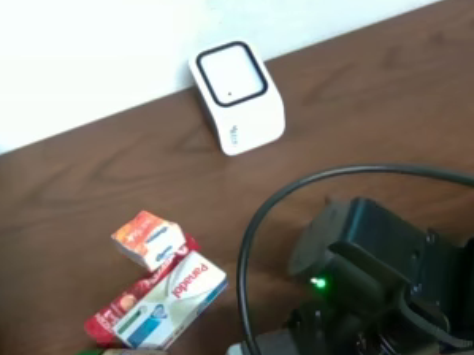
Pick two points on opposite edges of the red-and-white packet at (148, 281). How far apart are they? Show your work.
Actual size ≈ 15.4 cm
Endpoints: (92, 338), (192, 238)
Size in the image = √((192 - 92)² + (338 - 238)²) = 141 px
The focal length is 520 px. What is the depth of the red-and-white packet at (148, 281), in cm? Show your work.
Distance from the camera = focal length × actual size / size in the image = 520 × 15.4 / 141 = 56.8 cm
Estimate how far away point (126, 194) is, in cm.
64.8
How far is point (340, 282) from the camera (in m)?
0.315
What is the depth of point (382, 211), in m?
0.310
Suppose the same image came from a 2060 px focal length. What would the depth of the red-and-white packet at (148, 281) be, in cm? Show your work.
Distance from the camera = focal length × actual size / size in the image = 2060 × 15.4 / 141 = 225.0 cm
